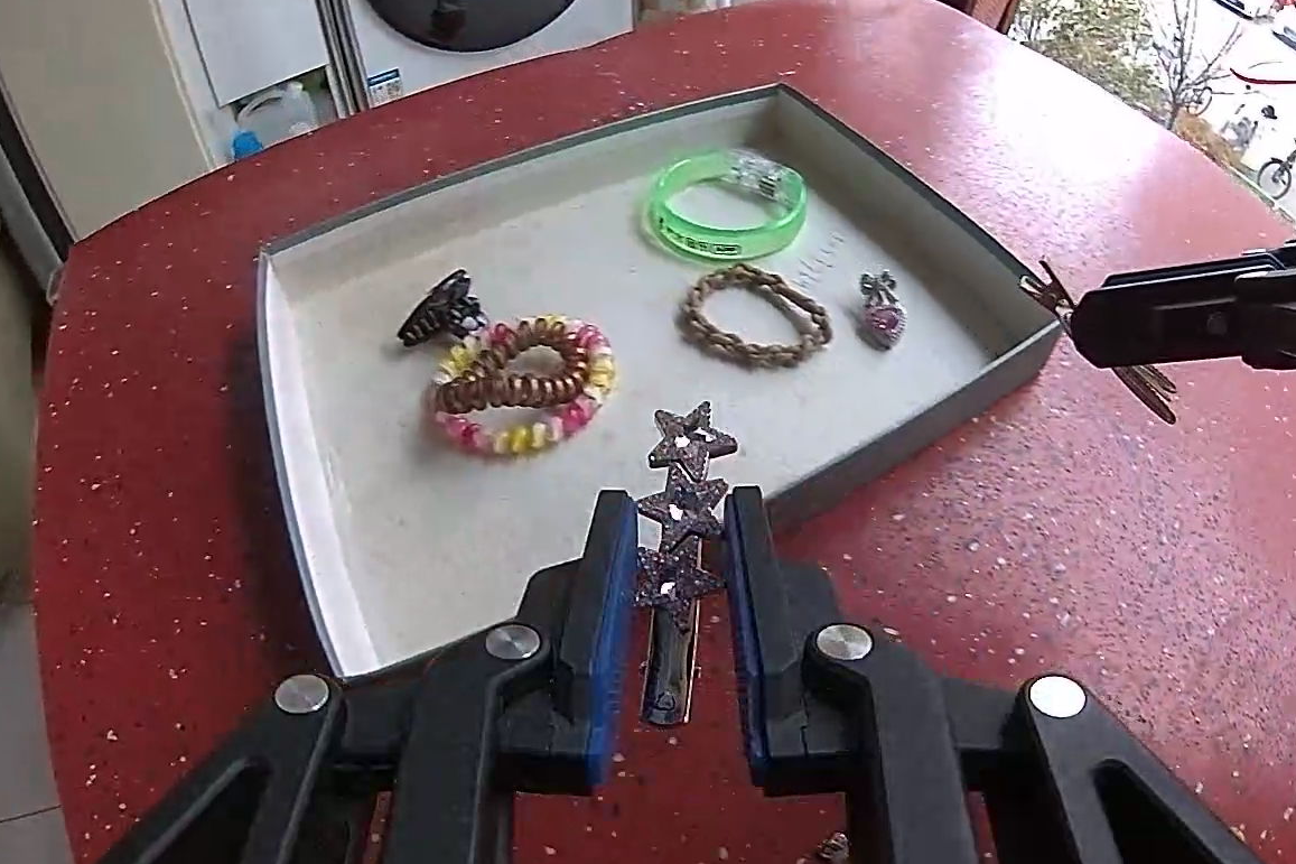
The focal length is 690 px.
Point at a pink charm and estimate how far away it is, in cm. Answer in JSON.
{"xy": [883, 315], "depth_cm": 27.9}
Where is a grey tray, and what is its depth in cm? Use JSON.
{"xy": [289, 419], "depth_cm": 22.8}
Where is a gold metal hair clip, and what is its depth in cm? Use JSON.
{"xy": [1140, 380], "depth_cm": 15.1}
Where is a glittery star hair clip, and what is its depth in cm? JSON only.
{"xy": [681, 464], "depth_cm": 13.7}
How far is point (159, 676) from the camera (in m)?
0.176
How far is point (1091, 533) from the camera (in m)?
0.221
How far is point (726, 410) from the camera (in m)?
0.258
